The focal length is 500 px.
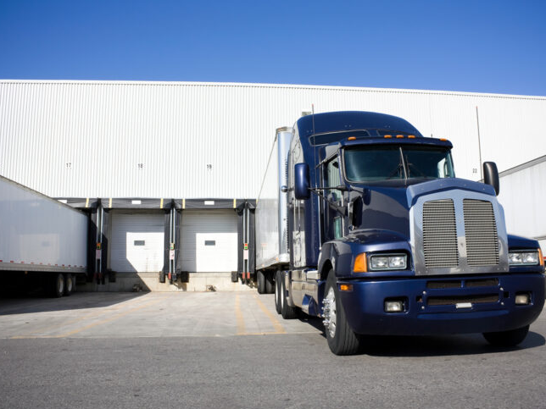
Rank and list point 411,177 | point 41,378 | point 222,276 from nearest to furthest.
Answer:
point 41,378, point 411,177, point 222,276

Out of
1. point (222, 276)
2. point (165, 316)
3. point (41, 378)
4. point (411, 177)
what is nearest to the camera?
point (41, 378)

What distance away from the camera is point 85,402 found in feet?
13.1

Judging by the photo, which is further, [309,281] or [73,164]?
[73,164]

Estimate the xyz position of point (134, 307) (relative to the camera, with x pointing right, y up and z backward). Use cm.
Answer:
(-406, -303, -1469)

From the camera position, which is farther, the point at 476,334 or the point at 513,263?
the point at 476,334

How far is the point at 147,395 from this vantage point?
4156 millimetres

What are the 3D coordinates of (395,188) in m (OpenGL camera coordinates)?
(1.45, 0.19, -5.83)

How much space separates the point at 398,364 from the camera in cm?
521

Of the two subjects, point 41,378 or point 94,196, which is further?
point 94,196

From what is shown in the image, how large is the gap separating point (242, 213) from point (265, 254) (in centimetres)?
1278

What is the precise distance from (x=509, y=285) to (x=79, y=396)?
172 inches

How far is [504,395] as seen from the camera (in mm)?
3813

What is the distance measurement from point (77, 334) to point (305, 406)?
6.05 meters

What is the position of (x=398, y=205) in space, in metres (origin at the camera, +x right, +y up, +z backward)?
(1.41, -0.01, -5.56)

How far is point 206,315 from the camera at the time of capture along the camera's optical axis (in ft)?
39.4

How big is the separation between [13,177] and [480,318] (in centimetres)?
2827

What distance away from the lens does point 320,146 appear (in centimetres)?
788

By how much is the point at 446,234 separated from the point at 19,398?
14.1ft

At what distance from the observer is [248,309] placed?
537 inches

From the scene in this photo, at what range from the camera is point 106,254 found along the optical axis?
85.1 ft

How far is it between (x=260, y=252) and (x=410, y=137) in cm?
1062

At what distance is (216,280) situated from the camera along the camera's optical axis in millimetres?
26658
